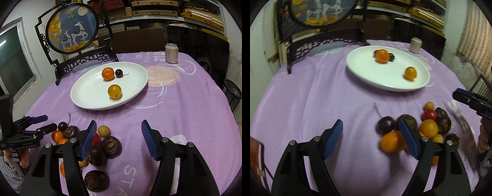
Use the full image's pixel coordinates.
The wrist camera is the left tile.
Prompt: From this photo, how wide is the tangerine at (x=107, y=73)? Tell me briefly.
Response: About 4.5 centimetres, judging by the image.

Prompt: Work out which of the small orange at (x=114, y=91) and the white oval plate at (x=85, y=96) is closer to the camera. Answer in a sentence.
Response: The small orange is in front.

